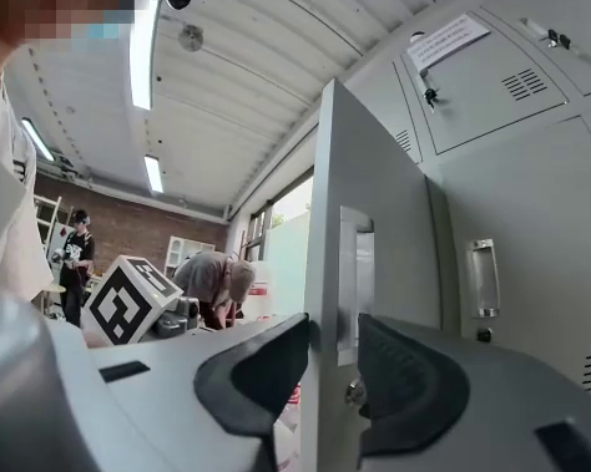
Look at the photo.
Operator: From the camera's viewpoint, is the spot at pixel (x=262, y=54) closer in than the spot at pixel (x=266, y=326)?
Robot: no
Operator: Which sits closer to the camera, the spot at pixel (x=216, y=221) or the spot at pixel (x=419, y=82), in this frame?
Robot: the spot at pixel (x=419, y=82)
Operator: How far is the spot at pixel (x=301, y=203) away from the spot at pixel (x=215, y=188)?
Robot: 2.17 m
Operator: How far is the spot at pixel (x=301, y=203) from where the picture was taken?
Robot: 2.49 m
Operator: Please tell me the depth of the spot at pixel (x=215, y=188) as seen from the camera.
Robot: 3.72 m
